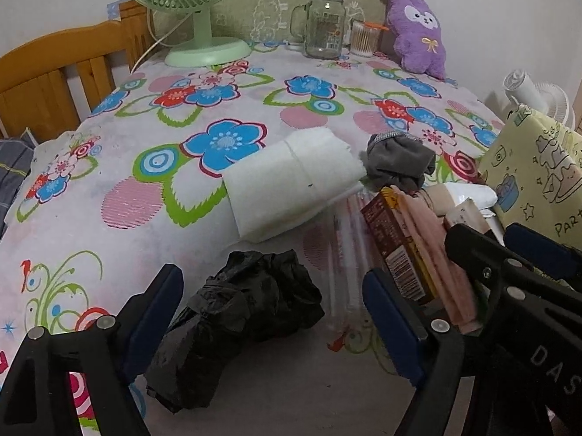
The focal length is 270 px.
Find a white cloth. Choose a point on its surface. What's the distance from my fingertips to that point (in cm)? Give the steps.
Where the fingertips would meet: at (270, 266), depth ≈ 13.1 cm
White cloth: at (286, 183), depth ≈ 17.2 cm
Ahead = object depth - fingertip depth = 17.2 - 13.1 = 4.1 cm
Right of the fingertips ≈ 1.0 cm
Down from the fingertips ≈ -4.3 cm
Distance = √(ahead² + right² + down²) = √(4.1² + 1.0² + (-4.3)²) = 6.0 cm
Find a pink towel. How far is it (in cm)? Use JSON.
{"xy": [454, 287], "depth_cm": 10.2}
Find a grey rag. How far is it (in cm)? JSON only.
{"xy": [400, 161], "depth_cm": 18.6}
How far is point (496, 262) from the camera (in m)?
0.09
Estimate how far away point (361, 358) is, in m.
0.12
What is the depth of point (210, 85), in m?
0.36
